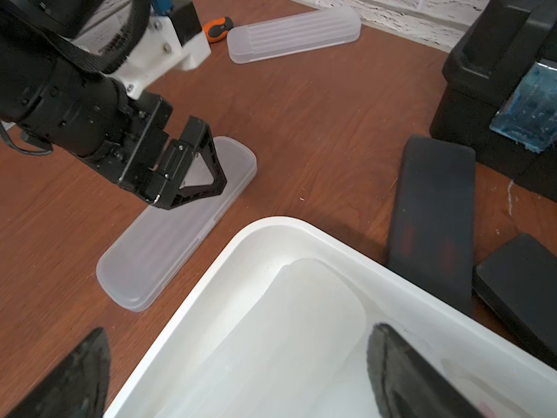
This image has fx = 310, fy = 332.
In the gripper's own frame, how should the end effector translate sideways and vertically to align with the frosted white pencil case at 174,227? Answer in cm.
Move the gripper 8.2 cm to the left and 13.1 cm down.
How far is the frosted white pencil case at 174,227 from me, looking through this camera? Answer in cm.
The depth is 36.2 cm.
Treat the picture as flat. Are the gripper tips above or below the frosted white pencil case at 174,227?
The gripper tips appear below the frosted white pencil case at 174,227 in the picture.
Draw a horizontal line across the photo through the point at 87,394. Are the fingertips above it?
Yes.
